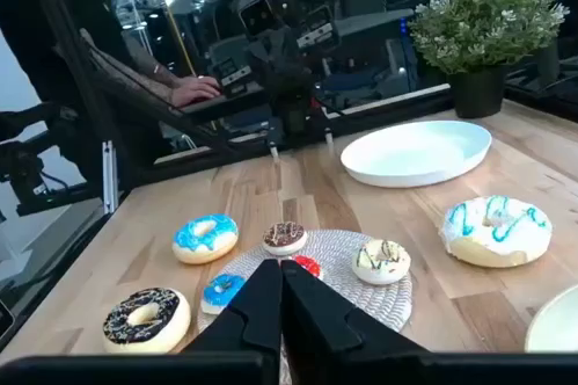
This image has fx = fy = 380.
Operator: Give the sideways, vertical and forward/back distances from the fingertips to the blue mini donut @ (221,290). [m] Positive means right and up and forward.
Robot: -0.035, -0.135, +0.204
